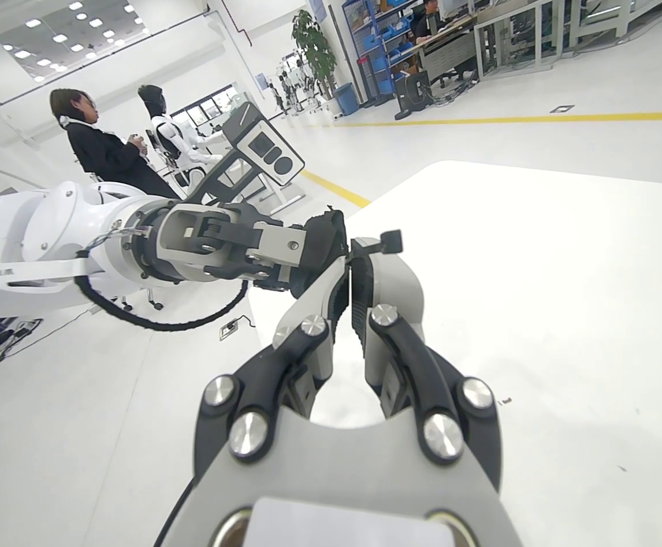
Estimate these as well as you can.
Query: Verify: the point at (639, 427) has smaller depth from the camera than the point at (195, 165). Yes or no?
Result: yes
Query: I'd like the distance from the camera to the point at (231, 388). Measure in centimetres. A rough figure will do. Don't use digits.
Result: seven centimetres
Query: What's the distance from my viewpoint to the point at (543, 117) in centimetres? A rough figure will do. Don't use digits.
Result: one hundred eighty-eight centimetres
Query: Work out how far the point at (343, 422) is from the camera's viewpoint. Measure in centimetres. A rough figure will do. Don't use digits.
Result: thirty centimetres
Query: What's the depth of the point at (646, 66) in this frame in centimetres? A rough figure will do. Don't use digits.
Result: one hundred seventy centimetres
